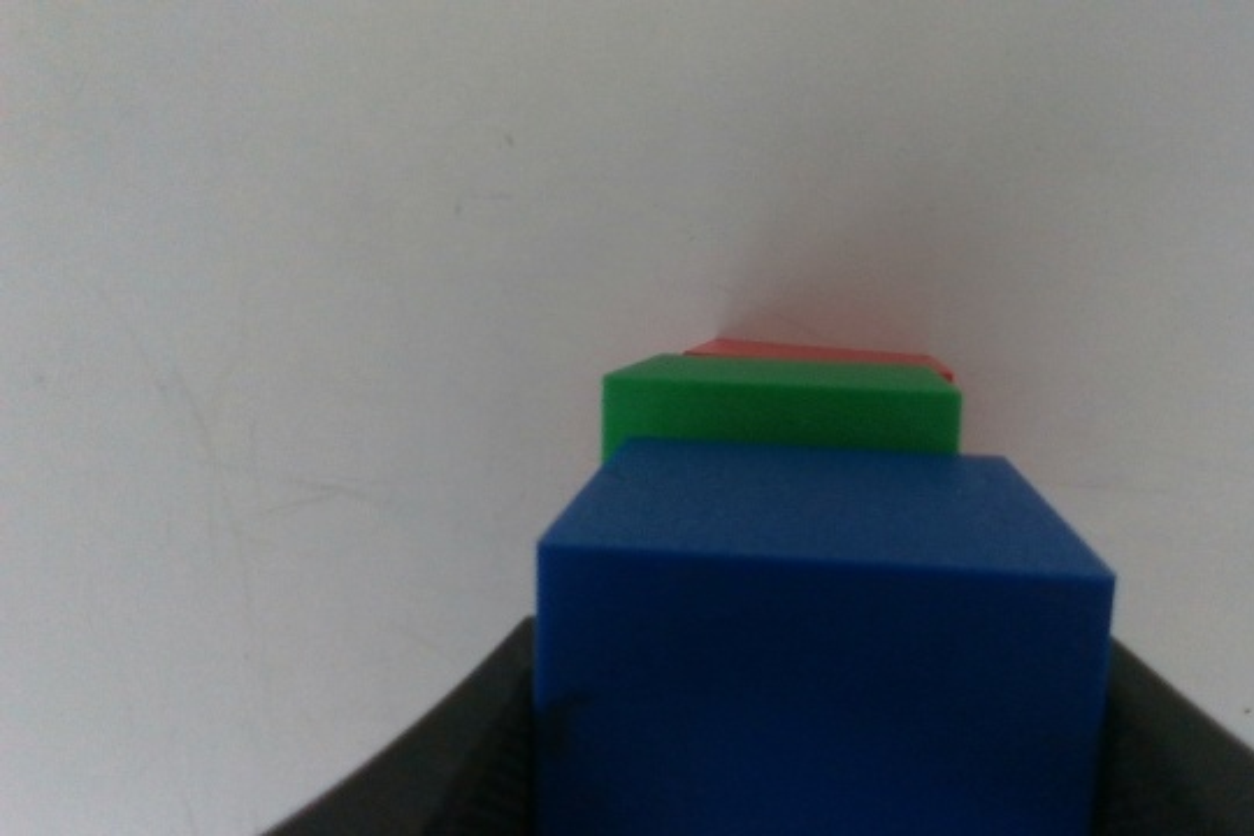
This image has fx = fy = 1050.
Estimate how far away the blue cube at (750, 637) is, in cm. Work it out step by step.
Physical size: about 5.2 cm
Edge pixels: (535, 637), (1108, 637)
Apparent size = 1108 - 535 = 573 px
Depth = focal length * physical size / apparent size = 1050 * 5.2 / 573 = 9.5 cm
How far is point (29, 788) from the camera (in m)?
0.262
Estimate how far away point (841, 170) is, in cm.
23.1
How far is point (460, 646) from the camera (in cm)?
25.2
